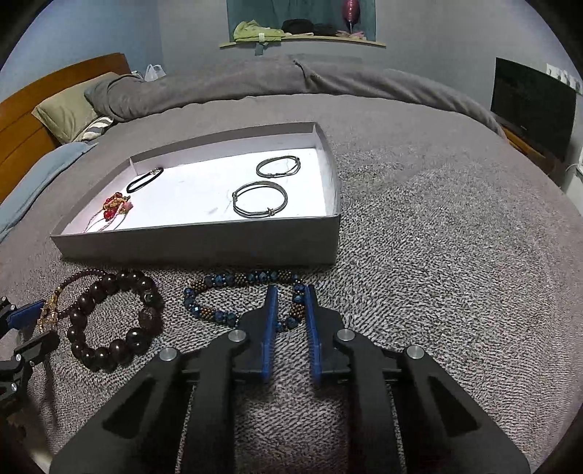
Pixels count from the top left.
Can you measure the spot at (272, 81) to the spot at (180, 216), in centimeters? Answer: That's roughly 65.4 cm.
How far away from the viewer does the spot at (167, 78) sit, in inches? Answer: Close to 35.0 in.
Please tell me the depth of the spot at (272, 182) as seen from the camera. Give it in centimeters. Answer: The depth is 20.6 cm.
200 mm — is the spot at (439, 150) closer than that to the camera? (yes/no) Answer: No.
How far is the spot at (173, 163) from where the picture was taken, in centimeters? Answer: I'd estimate 28.2 cm.
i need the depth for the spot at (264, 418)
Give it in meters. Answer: The depth is 0.081 m.
